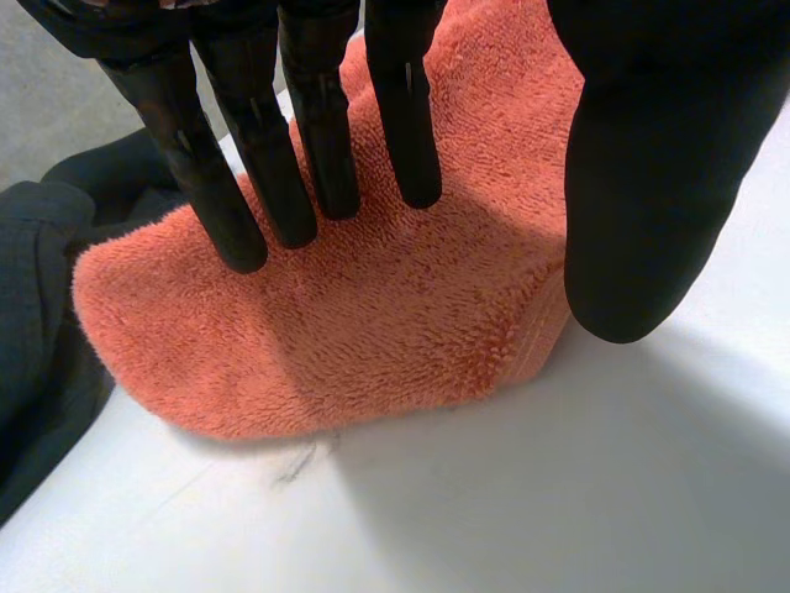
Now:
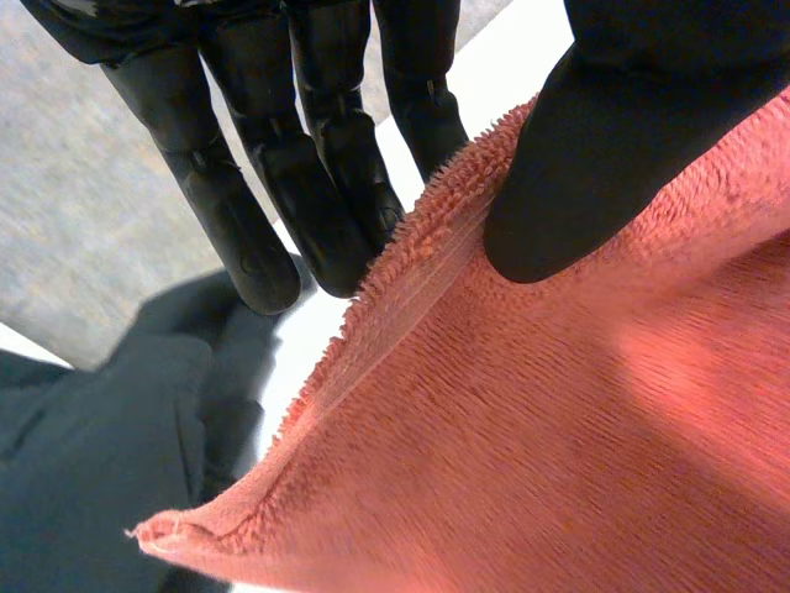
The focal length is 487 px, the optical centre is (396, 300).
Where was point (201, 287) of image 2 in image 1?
[104, 159]
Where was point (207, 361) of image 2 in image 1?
[86, 210]
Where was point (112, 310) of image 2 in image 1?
hidden
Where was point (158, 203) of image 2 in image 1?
[92, 103]
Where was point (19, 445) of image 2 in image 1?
out of view
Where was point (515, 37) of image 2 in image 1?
out of view
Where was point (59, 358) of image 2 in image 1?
out of view
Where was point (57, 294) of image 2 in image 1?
out of view
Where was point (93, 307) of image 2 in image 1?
hidden
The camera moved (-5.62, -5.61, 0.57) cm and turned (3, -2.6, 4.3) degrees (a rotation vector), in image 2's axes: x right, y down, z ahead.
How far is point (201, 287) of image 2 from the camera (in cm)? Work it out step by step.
Match in image 1: (104, 159)
Lens distortion: small
Without the rotation = (104, 159) rotated by (-3, 2.6, -4.3) degrees = (128, 210)
Shift in y = 210 − 287 = -77 px
Pixels from centre = 210 − 300 = -90 px
Depth = (focal length × move down − pixels from centre × move ahead) / shift = (487 × (-5.61) − (-90) × 0.57) / (-77) = (-2732.07 − (-51.3)) / (-77) = -2680.77 / (-77) = 34.8 cm
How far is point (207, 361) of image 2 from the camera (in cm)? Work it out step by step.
Match in image 1: (86, 210)
Lens distortion: small
Without the rotation = (86, 210) rotated by (-3, 2.6, -4.3) degrees = (114, 260)
Shift in y = 260 − 361 = -101 px
Pixels from centre = 260 − 300 = -40 px
Depth = (focal length × move down − pixels from centre × move ahead) / shift = (487 × (-5.61) − (-40) × 0.57) / (-101) = (-2732.07 − (-22.8)) / (-101) = -2709.27 / (-101) = 26.8 cm
